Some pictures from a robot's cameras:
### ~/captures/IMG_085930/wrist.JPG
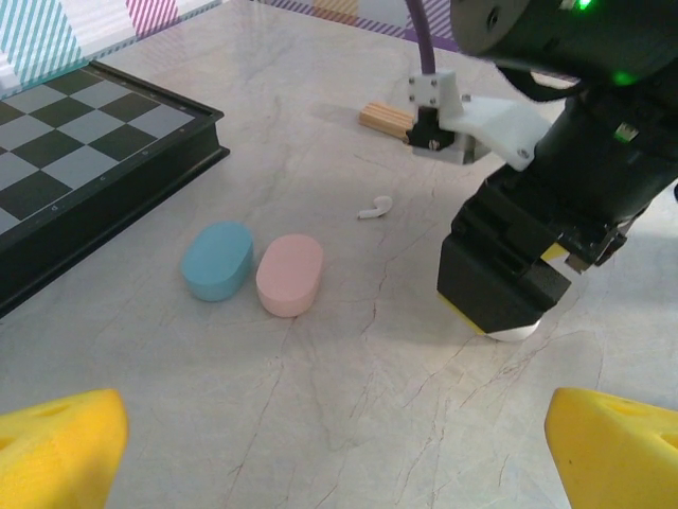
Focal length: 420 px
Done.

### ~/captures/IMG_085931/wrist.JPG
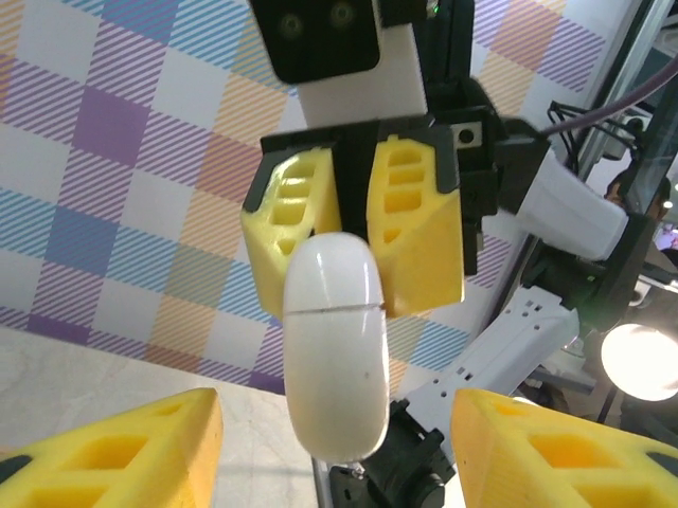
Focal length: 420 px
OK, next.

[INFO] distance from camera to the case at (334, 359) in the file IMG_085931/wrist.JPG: 7.9cm
